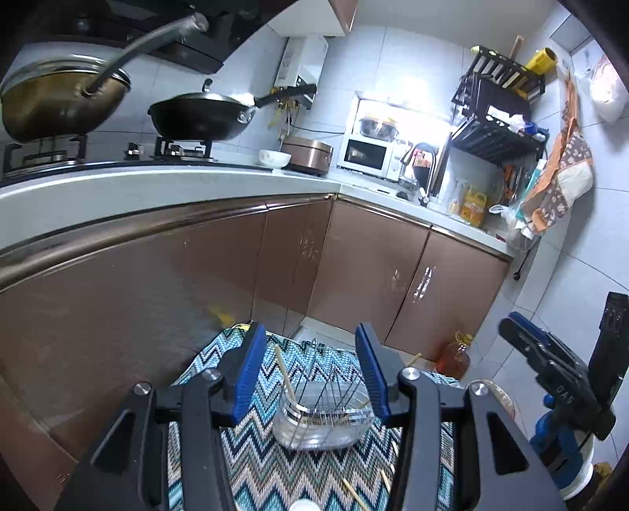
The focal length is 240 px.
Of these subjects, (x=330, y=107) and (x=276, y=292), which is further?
(x=330, y=107)

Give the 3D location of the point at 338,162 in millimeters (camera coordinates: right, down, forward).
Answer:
(183, -685, 1509)

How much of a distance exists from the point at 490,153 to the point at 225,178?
4.787 ft

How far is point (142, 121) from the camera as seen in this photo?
0.563 metres

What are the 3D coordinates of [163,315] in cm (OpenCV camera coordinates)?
(-22.2, 7.6, 31.0)

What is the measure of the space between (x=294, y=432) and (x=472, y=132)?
133.9cm

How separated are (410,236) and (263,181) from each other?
756mm

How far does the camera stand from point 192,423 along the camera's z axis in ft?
0.170

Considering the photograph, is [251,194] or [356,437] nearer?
[356,437]

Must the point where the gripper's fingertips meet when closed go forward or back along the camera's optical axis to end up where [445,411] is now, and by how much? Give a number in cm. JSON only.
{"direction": "back", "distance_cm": 7.0}

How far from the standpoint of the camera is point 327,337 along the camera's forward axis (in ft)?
4.184

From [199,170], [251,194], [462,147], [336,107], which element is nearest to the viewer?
[199,170]

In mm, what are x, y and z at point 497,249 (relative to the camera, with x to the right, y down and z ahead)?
(831, -66, 840)

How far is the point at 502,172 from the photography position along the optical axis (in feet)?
3.315

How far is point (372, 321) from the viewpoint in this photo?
1168 mm

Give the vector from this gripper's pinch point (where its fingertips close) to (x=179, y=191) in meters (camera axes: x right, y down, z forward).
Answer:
(-0.166, -0.128, 0.133)

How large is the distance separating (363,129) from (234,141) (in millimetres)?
834

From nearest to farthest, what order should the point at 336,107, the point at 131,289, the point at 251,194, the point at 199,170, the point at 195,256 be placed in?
the point at 131,289
the point at 199,170
the point at 195,256
the point at 251,194
the point at 336,107

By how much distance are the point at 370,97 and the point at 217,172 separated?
1528 millimetres

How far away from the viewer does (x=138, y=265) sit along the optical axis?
243 mm

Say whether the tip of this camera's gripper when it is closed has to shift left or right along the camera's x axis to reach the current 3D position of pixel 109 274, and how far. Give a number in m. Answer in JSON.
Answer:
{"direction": "left", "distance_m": 0.227}

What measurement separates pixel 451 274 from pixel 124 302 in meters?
1.135

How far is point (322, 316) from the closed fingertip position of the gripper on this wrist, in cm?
115.7

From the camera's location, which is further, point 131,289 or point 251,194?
point 251,194

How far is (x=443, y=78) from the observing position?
1.085m

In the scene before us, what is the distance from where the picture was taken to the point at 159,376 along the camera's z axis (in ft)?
1.053

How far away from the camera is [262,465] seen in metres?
0.248
